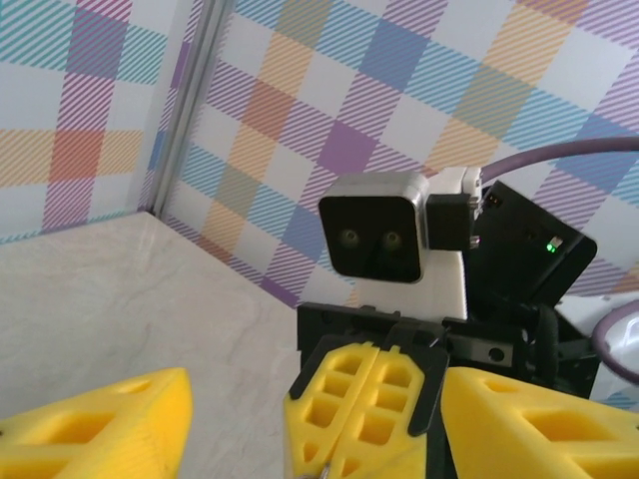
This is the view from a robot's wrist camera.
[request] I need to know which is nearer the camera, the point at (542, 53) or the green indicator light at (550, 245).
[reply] green indicator light at (550, 245)
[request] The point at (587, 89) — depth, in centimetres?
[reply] 56.3
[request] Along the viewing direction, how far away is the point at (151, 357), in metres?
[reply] 0.511
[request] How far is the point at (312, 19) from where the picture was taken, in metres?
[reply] 0.678
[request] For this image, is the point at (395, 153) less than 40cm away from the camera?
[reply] nope
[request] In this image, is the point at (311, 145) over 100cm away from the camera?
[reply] nope
